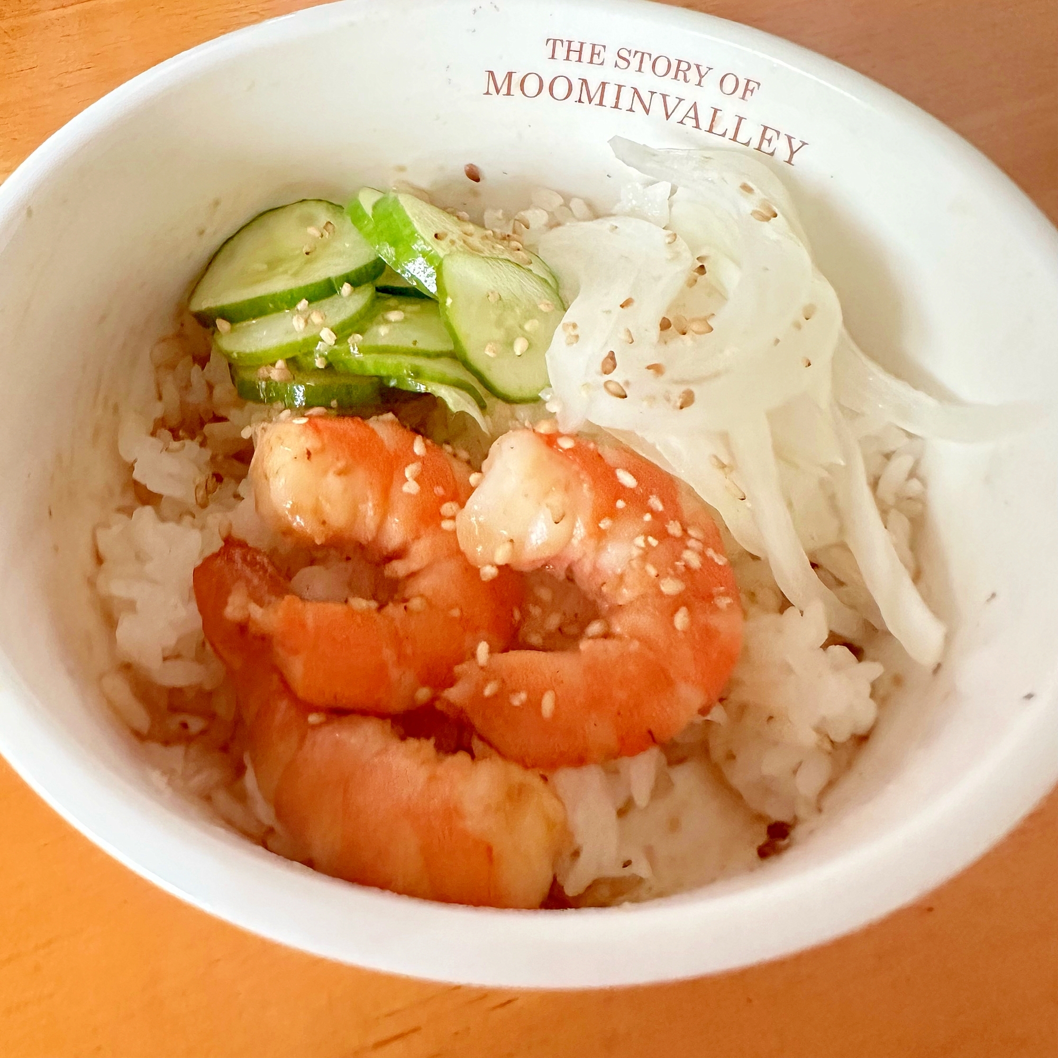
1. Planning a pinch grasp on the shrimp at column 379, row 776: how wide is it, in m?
About 0.020 m.
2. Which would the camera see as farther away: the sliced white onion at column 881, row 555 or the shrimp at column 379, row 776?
The sliced white onion, by depth.
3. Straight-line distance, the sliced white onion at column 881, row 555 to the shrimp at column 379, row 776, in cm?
About 8.0 cm.
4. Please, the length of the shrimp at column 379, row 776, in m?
Probably 0.057 m.
